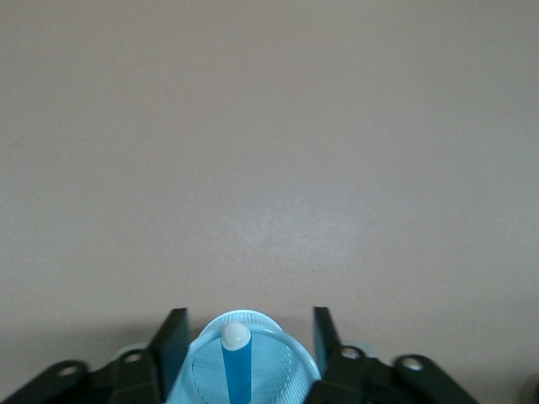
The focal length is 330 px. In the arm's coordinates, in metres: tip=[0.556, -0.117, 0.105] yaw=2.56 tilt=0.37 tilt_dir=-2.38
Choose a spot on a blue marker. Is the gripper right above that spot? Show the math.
Blue marker: pixel (237, 370)
Spot straight below the gripper: (249, 320)
Gap right in the image ≈ -0.007 m
Gap up in the image ≈ -0.028 m
Image right, in the arm's axes = (cos(yaw), sin(yaw)) = (cos(2.56), sin(2.56)) = (-0.836, 0.549)
Image up, in the arm's axes = (-sin(yaw), cos(yaw)) = (-0.549, -0.836)
Move = gap right × image right + gap up × image up = -0.007 × (-0.836, 0.549) + (-0.028) × (-0.549, -0.836) = (0.021, 0.020) m
New position = tip + move = (0.556, -0.117) + (0.021, 0.020) = (0.577, -0.097) m
Length of the move = √(0.021² + 0.020²) = 0.029 m
Lined up (within 0.02 m)? 0.029 ≥ 0.02, so no
